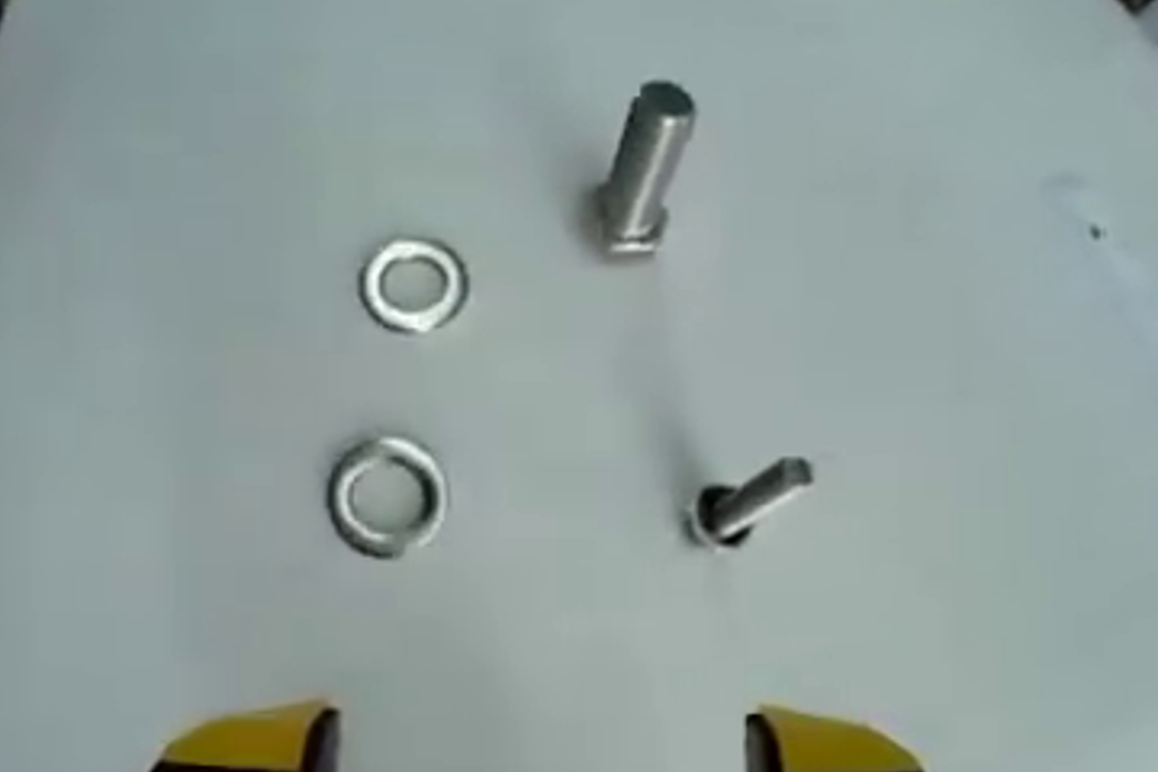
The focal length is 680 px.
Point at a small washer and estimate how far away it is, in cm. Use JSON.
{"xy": [390, 451], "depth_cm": 19.8}
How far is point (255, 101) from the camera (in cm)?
24.8
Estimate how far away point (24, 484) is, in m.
0.184
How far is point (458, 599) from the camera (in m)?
0.186
